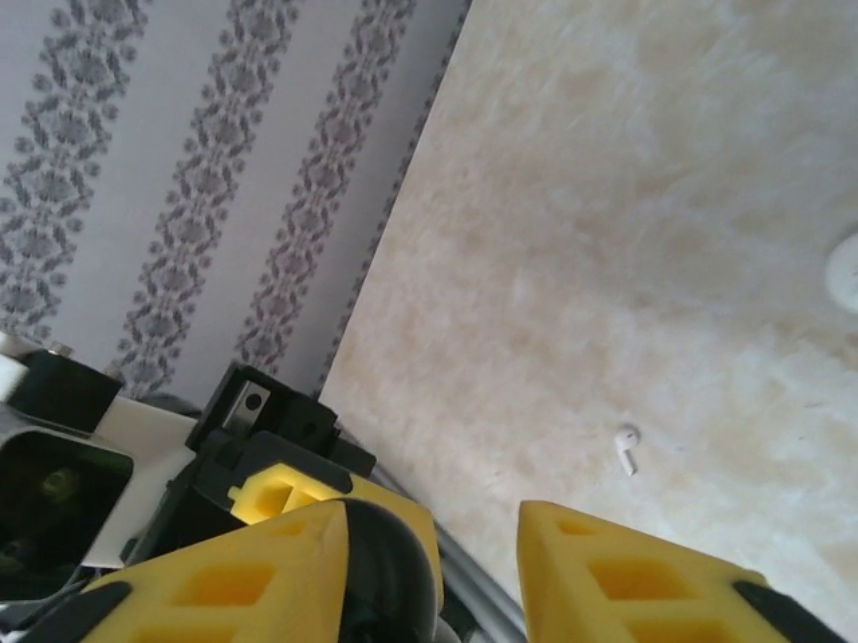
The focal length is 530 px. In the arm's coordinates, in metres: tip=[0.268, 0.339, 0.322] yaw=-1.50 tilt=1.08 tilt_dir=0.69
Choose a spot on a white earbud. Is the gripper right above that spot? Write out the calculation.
White earbud: at (626, 449)
Where the gripper would land: (834, 517)
Gap right in the picture ≈ -0.115 m
Gap up in the picture ≈ 0.048 m
Picture right, in the arm's axes = (cos(yaw), sin(yaw)) = (cos(-1.50), sin(-1.50)) = (0.071, -0.997)
Picture up, in the arm's axes = (-sin(yaw), cos(yaw)) = (0.997, 0.071)
Move = gap right × picture right + gap up × picture up = -0.115 × (0.071, -0.997) + 0.048 × (0.997, 0.071) = (0.040, 0.118) m
Goal = tip + move = (0.268, 0.339) + (0.040, 0.118) = (0.308, 0.457) m
Distance to move = √(0.040² + 0.118²) = 0.125 m
Lined up (within 0.02 m)? 0.125 ≥ 0.02, so no
